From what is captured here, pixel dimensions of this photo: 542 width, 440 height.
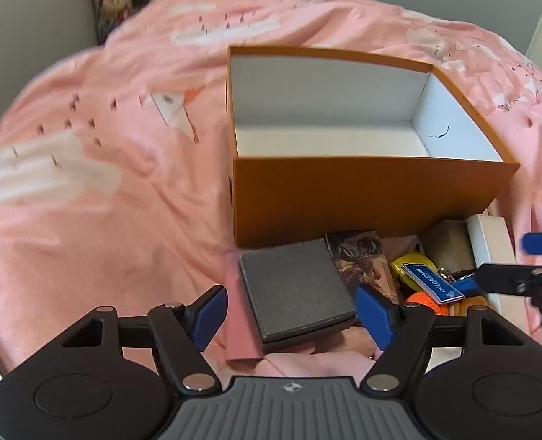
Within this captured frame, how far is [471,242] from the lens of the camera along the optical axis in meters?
0.28

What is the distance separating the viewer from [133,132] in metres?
0.35

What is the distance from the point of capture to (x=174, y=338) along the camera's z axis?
0.262 feet

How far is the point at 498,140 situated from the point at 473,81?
1.597 feet

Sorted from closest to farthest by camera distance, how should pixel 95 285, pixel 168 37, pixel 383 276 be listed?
pixel 95 285
pixel 383 276
pixel 168 37

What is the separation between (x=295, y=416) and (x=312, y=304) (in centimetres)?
16.8

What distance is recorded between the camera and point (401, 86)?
1.309ft

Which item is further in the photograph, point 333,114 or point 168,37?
point 168,37

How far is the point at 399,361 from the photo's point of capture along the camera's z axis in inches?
2.58

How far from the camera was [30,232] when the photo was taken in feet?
0.51

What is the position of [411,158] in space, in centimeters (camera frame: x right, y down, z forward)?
(11.2, -4.9, 23.1)

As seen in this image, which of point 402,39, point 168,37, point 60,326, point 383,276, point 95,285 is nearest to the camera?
point 60,326

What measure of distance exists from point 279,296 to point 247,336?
0.05 m

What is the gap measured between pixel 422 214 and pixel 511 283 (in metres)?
0.16

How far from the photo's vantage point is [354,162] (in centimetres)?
22.8

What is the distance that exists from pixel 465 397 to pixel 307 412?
0.108 ft

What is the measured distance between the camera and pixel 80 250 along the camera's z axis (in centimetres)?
17.4

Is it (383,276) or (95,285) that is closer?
(95,285)

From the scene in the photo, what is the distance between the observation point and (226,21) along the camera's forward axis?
65.9 cm

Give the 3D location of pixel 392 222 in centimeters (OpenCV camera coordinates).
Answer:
(12.2, 0.2, 29.9)

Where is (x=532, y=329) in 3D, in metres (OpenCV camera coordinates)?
(0.286, 0.123, 0.238)

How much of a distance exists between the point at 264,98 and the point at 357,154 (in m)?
0.15

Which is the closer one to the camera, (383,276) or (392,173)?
(392,173)
